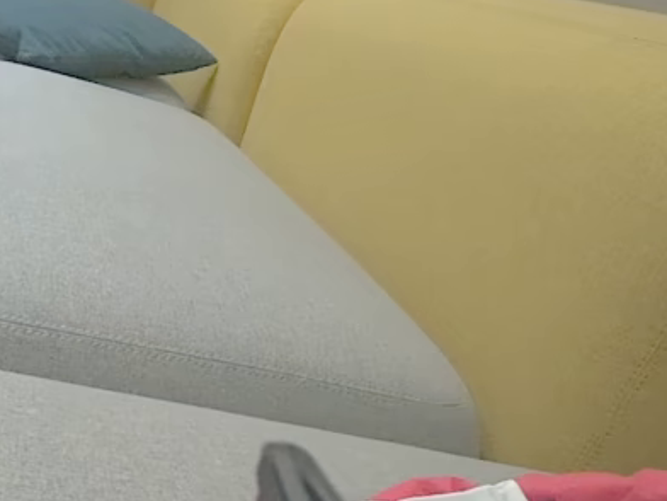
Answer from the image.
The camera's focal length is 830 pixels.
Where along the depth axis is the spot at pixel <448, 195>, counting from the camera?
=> 100.8 centimeters.
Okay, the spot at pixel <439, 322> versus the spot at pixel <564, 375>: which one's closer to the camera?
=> The spot at pixel <564, 375>.
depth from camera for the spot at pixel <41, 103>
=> 118.5 centimeters.
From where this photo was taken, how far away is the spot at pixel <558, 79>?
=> 92.7 centimeters.
